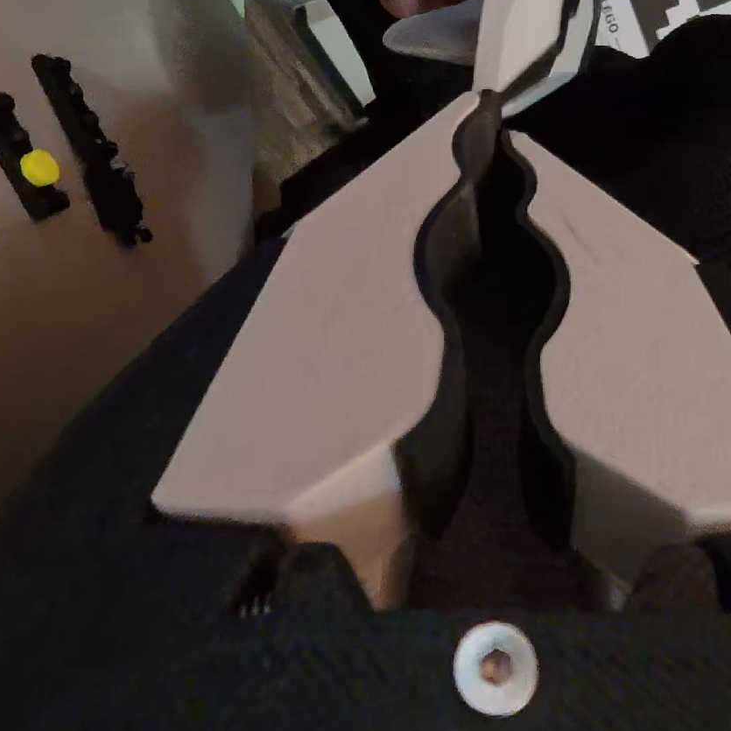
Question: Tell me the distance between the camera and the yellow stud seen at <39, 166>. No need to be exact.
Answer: Roughly 7 inches.

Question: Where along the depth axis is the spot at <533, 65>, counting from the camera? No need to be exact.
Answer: About 6 inches.

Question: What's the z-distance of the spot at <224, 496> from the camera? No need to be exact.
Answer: Depth: 3 inches.

